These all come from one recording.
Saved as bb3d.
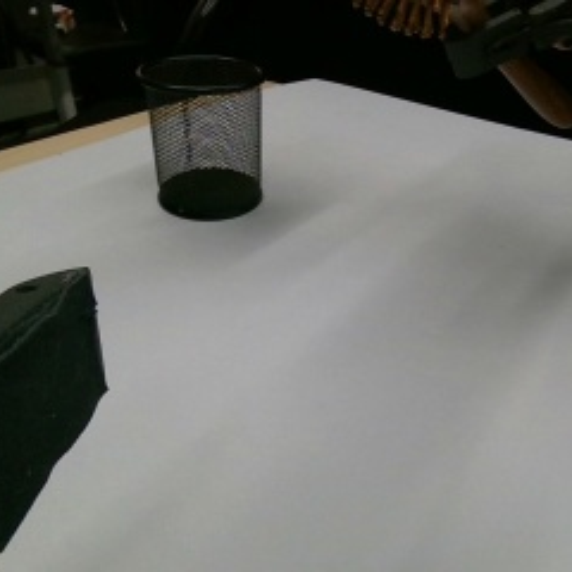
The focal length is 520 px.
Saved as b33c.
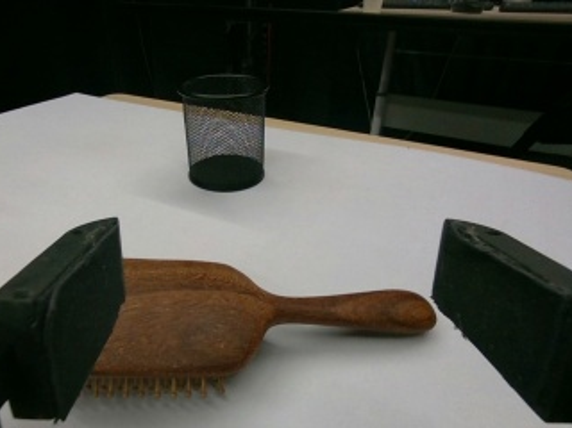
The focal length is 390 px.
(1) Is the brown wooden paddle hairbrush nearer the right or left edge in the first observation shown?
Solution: right
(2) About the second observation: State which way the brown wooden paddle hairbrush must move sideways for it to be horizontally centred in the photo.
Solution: right
